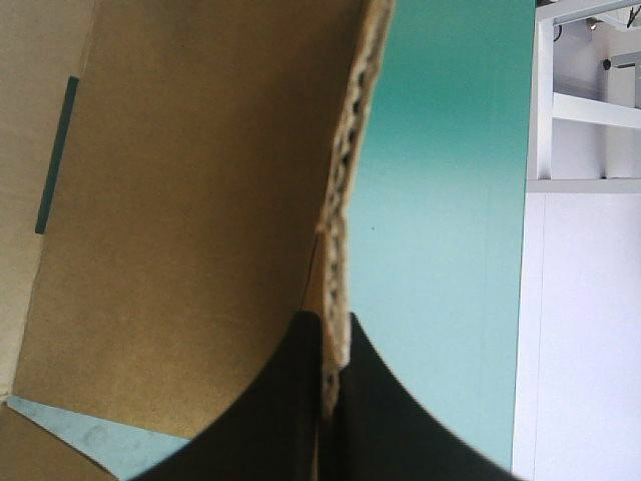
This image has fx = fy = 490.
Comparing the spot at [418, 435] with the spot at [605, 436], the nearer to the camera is the spot at [418, 435].
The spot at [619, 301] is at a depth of 1.6 meters.
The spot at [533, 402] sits 1.4 meters from the camera.
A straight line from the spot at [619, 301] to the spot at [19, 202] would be 1.8 meters long.
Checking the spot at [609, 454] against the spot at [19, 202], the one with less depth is the spot at [19, 202].
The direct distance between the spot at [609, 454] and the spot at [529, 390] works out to 0.6 meters.
